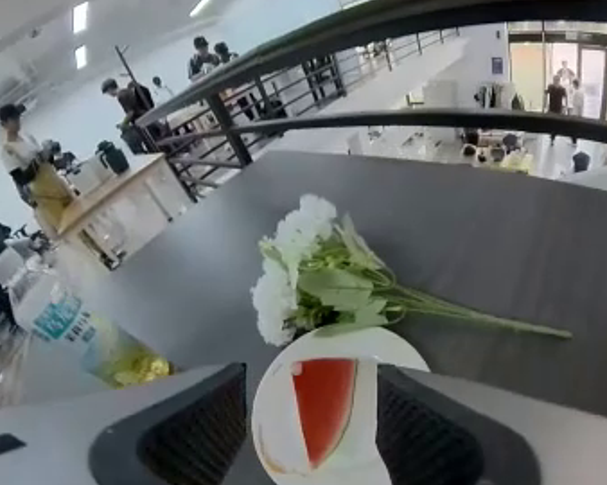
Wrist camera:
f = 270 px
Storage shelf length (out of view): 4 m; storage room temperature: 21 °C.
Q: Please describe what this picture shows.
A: A gripper is positioned over a white plate holding a red, wedge-shaped piece that resembles watermelon, with white artificial-looking flowers and a clear bottle nearby on a dark table, while people and railings are visible in a bright indoor space beyond.
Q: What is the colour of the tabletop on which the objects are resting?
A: Dark grey.
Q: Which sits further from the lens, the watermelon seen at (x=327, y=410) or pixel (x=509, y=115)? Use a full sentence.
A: Of pixel (x=509, y=115) and the watermelon seen at (x=327, y=410), the one farther from the camera is pixel (x=509, y=115).
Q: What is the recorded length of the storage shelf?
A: 4 m.
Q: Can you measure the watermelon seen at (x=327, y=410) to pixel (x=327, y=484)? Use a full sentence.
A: The estimated distance from pixel (x=327, y=484) to the watermelon seen at (x=327, y=410) is 5.5 centimetres.
